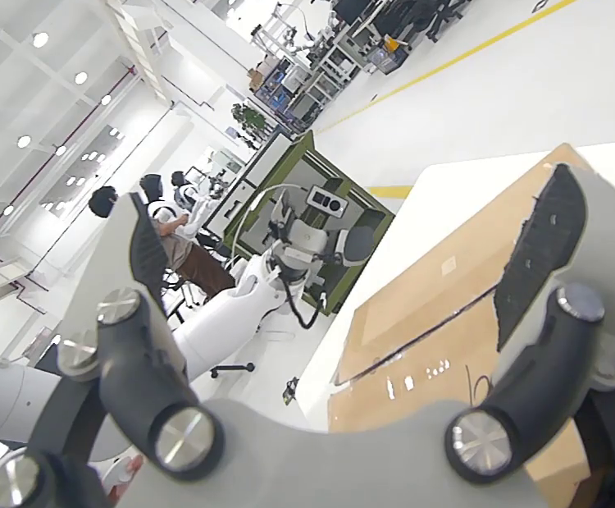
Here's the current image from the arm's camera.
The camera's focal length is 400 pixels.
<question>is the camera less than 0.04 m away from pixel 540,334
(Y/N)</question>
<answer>N</answer>
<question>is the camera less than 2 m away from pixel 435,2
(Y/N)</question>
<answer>N</answer>
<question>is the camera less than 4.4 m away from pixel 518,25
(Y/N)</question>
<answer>Y</answer>
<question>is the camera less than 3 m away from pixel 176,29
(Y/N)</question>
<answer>N</answer>
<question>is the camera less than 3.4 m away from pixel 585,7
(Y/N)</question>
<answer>Y</answer>
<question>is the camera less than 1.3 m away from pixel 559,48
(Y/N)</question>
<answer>N</answer>
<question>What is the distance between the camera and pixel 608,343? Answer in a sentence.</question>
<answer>In camera coordinates, pixel 608,343 has a depth of 0.07 m.</answer>
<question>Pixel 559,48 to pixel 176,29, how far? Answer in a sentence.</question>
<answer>Measured in 3D, the distance from pixel 559,48 to pixel 176,29 is 4.83 m.</answer>
